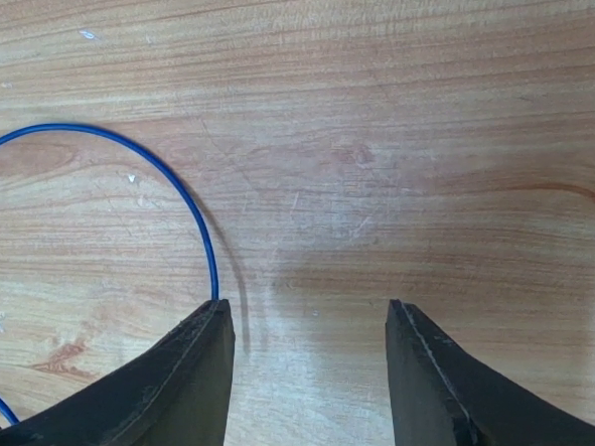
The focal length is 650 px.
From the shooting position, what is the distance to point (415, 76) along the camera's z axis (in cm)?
14.5

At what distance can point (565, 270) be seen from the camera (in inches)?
5.45

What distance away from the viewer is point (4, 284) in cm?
20.3

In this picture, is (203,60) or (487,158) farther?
(203,60)

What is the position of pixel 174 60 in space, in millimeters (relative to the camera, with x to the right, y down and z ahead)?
(-31, -42, 169)

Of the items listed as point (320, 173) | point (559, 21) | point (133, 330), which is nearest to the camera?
point (559, 21)

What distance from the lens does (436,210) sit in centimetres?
14.8

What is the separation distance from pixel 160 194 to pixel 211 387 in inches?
2.88

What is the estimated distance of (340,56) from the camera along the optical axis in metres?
0.152

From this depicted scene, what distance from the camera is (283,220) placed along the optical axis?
16.3cm

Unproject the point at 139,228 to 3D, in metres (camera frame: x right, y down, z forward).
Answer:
(-0.044, 0.002, 0.181)

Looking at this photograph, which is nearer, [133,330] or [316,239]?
[316,239]

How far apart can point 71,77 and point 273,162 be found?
6.5 centimetres

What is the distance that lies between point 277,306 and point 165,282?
3.4 centimetres

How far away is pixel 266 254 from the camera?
16.6cm

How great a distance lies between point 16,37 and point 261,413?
12.7 cm

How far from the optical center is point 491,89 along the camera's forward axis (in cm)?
13.9
